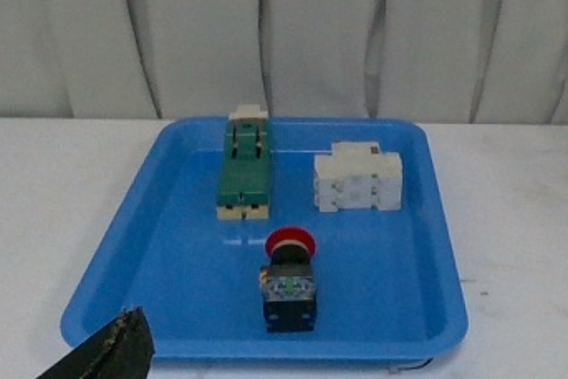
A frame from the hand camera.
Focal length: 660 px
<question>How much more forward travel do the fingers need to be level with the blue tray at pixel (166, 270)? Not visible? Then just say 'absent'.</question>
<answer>Approx. 33.7 cm</answer>
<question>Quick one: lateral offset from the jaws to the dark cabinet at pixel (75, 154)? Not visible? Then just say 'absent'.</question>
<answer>absent</answer>
